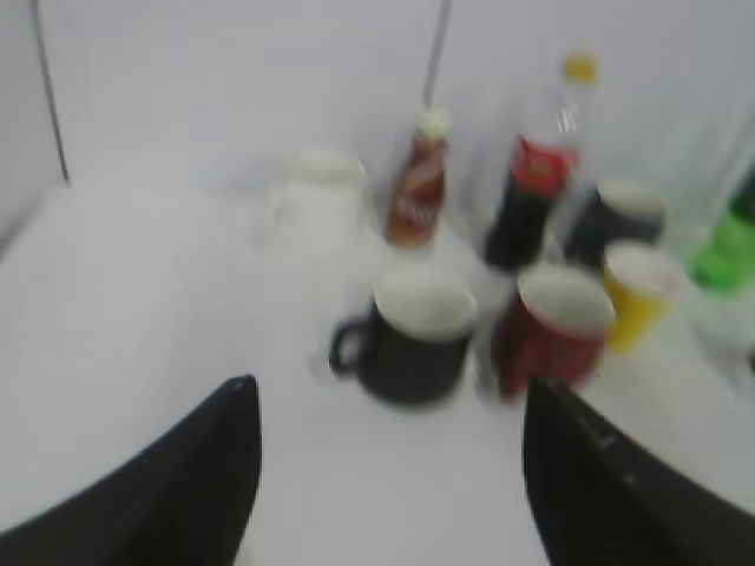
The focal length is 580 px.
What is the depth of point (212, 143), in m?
0.651
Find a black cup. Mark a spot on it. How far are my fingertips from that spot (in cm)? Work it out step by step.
Where the fingertips would meet: pixel (390, 434), depth ≈ 12.0 cm
Black cup: pixel (413, 336), depth ≈ 40.4 cm
Forward = object depth − fingertip depth = 40.4 − 12.0 = 28.4 cm
Right of the fingertips ≈ 2.2 cm
Down from the fingertips ≈ 1.6 cm
Total distance = √(forward² + right² + down²) = √(28.4² + 2.2² + 1.6²) = 28.5 cm
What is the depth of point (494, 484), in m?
0.413
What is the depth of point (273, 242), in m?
0.613
